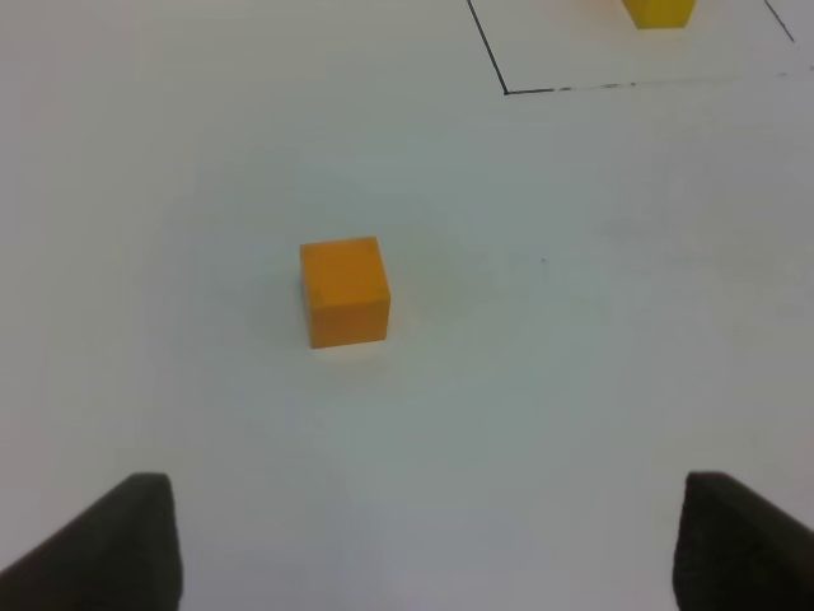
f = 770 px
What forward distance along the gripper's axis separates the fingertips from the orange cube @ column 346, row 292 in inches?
Roughly 9.5 inches.
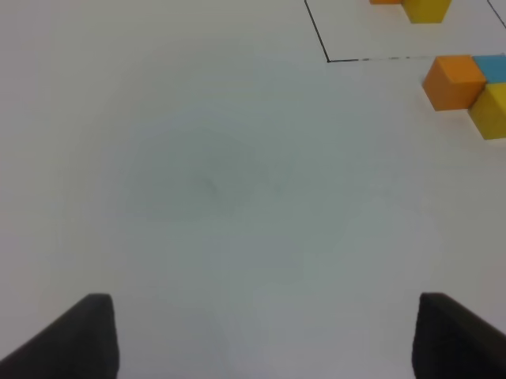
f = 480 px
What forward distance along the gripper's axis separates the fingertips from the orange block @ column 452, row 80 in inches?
Roughly 14.5 inches.
